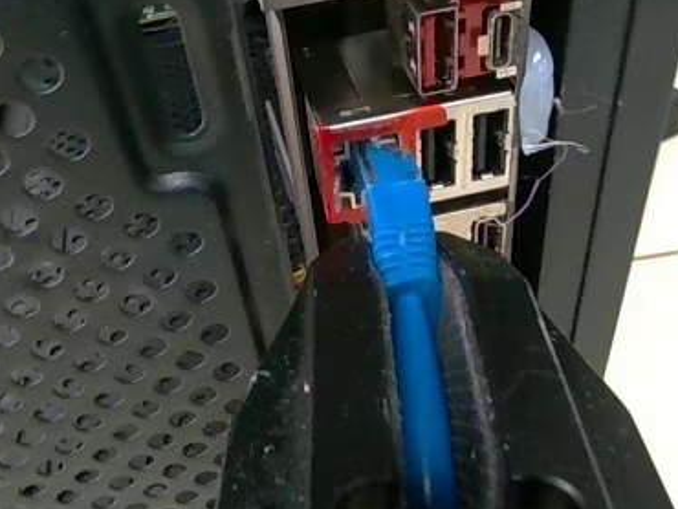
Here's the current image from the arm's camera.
Let me check the distance from the point @ [343, 167] to the spot at pixel [217, 273]. Answer: approximately 0.029 metres
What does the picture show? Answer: A black gripper holds a blue network cable up to a red-framed port on the back of a computer with a perforated black metal panel.
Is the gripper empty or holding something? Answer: Holding something
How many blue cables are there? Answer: One
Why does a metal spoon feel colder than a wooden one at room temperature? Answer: Metal conducts heat away from your hand faster than wood does.
